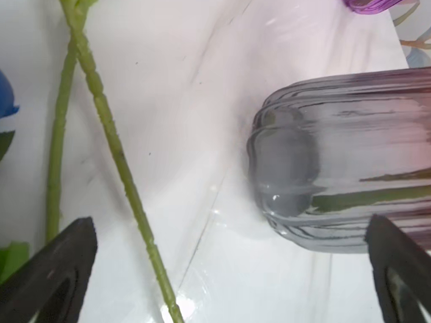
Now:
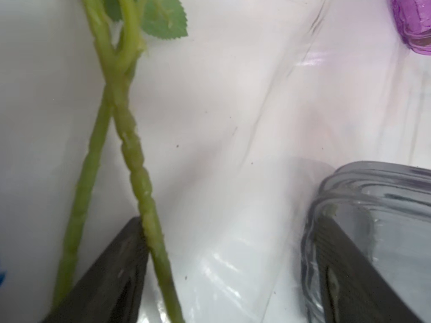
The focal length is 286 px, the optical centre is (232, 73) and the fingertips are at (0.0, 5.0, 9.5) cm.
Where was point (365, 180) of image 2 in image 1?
[299, 90]
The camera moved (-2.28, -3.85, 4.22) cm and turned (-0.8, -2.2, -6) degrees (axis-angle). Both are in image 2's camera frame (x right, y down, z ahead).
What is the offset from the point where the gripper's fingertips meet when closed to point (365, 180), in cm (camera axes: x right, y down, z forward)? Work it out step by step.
Match in image 1: (299, 90)
Lens distortion: small
With the camera's turn undone = (299, 90) rotated by (0.8, 2.2, 6) degrees = (309, 94)
Disparity in y = 94 - 180 = -86 px
Pixels from centre = 94 - 73 = 21 px
Depth = (focal length * move down - pixels from centre * move ahead) / disparity = (286 * (-3.85) - 21 * 4.22) / (-86) = (-1101.1 - 88.62) / (-86) = -1189.72 / (-86) = 13.8 cm
Right of the camera: about 6.4 cm
Down from the camera: about 4.8 cm
Offset = (right, down, depth) - fingertips = (6.4, 4.8, 13.8) - (0.0, 5.0, 9.5) = (6.4, -0.2, 4.3) cm
Between the fingers? no
